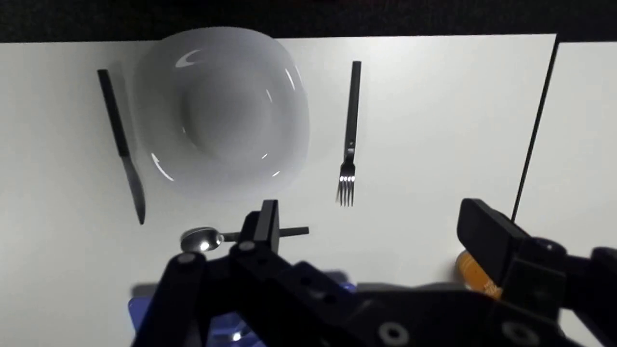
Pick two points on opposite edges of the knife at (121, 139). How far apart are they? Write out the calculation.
True size ≈ 21.3 cm
Opposite edges: (100, 69), (144, 217)
Apparent size = sqrt((144 - 100)^2 + (217 - 69)^2) = 154 px
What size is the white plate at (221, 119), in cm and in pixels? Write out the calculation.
True size ≈ 22.0 cm
Opposite edges: (135, 114), (308, 112)
Apparent size = sqrt((308 - 135)^2 + (114 - 112)^2) = 173 px
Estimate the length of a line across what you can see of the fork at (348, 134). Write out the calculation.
True size ≈ 20.2 cm
Opposite edges: (344, 205), (354, 61)
Apparent size = sqrt((354 - 344)^2 + (205 - 61)^2) = 144 px
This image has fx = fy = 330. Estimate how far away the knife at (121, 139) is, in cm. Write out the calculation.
Distance from the camera = focal length * true size / apparent size = 330 * 21.3 / 154 = 45.6 cm
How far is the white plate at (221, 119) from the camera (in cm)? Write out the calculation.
Distance from the camera = focal length * true size / apparent size = 330 * 22.0 / 173 = 42.0 cm
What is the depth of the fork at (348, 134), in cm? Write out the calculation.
Distance from the camera = focal length * true size / apparent size = 330 * 20.2 / 144 = 46.3 cm
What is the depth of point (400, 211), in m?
0.499
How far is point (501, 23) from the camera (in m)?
1.167
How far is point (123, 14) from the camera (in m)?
1.130
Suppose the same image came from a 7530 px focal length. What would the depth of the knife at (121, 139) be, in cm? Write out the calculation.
Distance from the camera = focal length * true size / apparent size = 7530 * 21.3 / 154 = 1041.5 cm
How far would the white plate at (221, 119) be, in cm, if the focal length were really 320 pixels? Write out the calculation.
Distance from the camera = focal length * true size / apparent size = 320 * 22.0 / 173 = 40.7 cm
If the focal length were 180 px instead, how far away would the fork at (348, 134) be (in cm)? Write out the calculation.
Distance from the camera = focal length * true size / apparent size = 180 * 20.2 / 144 = 25.2 cm
